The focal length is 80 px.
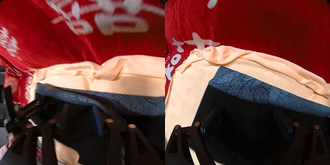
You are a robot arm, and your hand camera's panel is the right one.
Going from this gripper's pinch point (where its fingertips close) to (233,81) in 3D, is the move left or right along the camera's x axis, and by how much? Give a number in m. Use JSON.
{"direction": "left", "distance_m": 0.026}

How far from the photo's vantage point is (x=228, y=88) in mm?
148

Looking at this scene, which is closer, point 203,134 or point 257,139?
point 203,134

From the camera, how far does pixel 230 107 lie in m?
0.132

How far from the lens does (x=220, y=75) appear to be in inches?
6.30

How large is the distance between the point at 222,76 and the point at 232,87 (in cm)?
3.5

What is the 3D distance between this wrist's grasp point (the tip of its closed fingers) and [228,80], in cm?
6.3

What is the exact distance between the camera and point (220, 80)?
6.11 inches

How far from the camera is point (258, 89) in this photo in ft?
0.467

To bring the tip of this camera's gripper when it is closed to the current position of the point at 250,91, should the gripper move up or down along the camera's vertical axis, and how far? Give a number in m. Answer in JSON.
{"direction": "up", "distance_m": 0.026}

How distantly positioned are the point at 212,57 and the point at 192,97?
11.1 centimetres

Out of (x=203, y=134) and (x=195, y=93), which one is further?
(x=195, y=93)

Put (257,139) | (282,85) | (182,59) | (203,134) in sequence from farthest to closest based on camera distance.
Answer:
1. (182,59)
2. (282,85)
3. (257,139)
4. (203,134)

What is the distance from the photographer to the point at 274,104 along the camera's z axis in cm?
12.9

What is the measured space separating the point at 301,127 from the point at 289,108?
0.221 ft

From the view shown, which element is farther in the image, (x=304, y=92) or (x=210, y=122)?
(x=304, y=92)

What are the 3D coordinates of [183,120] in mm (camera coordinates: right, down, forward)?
(-176, 100, 142)

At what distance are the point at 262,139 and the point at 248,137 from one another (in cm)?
2.4

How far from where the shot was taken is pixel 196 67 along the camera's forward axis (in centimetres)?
17.9

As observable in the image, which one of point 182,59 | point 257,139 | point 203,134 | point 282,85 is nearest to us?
point 203,134

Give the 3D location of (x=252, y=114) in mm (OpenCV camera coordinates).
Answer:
(8, 53, 124)

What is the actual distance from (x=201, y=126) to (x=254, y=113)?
0.285 ft

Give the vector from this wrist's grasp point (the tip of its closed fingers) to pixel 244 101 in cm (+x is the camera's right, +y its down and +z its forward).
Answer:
(-0.4, -0.8, 0.6)

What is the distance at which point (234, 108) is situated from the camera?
0.131 meters

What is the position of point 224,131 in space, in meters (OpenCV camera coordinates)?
(-0.039, 0.082, 0.112)

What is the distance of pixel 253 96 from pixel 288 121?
0.254ft

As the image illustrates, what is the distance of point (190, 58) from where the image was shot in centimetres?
18.9
